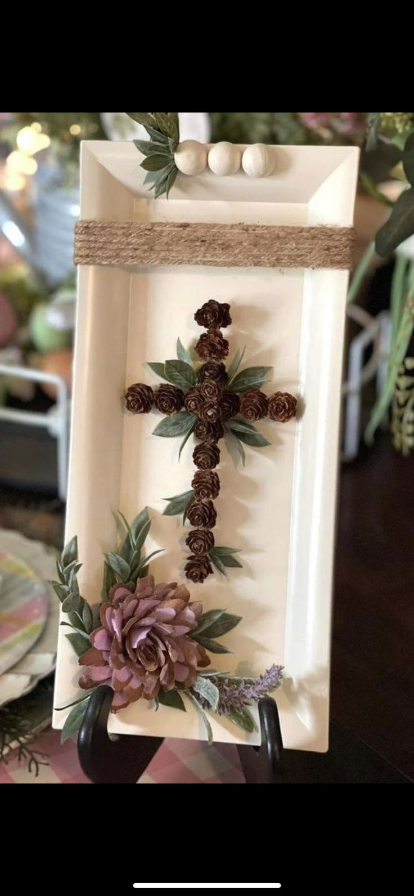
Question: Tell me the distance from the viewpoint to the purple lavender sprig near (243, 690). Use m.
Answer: 0.779 m.

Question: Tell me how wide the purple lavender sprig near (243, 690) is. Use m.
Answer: 0.023 m.

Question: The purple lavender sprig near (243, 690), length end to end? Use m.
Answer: 0.057 m.

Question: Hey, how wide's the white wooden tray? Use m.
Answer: 0.179 m.

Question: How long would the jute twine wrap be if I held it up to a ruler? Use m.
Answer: 0.181 m.

